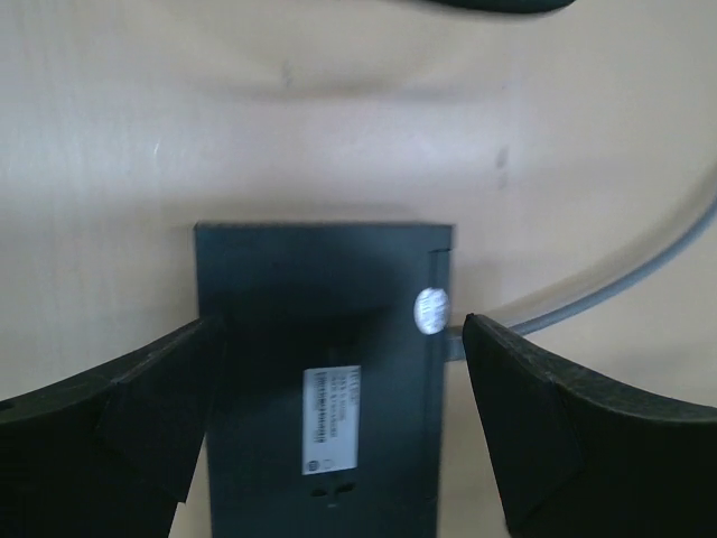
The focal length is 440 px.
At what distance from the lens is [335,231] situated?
154 mm

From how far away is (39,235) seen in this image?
156 millimetres

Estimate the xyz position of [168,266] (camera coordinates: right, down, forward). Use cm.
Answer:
(-7.5, -0.4, 17.0)

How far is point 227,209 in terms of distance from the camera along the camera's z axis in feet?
0.56

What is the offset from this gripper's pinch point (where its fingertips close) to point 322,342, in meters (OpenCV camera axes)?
(-0.009, 0.008, 0.012)

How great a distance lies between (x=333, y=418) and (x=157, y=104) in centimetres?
13.4

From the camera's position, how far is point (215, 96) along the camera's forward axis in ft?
0.54

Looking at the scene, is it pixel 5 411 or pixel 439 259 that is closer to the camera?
pixel 5 411

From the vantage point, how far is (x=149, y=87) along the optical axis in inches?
6.20

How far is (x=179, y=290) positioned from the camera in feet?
0.57

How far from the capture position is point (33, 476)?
64 millimetres

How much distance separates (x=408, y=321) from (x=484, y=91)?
0.11 m

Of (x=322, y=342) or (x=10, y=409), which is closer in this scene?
(x=10, y=409)

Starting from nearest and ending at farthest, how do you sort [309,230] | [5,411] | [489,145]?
1. [5,411]
2. [309,230]
3. [489,145]

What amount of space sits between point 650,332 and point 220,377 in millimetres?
231

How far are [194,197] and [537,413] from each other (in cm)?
14.0

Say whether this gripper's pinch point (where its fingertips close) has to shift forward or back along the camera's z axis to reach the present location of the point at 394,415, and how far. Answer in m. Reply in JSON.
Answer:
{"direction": "forward", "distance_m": 0.024}

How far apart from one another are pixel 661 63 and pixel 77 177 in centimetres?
26.8

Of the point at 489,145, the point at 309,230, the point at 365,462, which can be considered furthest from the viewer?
the point at 489,145

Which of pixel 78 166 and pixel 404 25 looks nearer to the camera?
pixel 78 166

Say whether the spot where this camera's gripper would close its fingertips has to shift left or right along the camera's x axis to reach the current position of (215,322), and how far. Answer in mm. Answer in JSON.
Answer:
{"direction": "left", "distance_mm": 42}

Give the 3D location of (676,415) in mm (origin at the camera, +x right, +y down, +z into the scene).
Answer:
(44, 20, 61)

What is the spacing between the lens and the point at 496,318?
8.48 inches

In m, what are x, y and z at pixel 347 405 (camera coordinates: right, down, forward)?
(-0.005, 0.050, 0.167)

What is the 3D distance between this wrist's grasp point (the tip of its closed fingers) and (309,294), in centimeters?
1.8

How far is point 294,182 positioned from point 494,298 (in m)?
0.11

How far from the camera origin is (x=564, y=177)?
212 millimetres
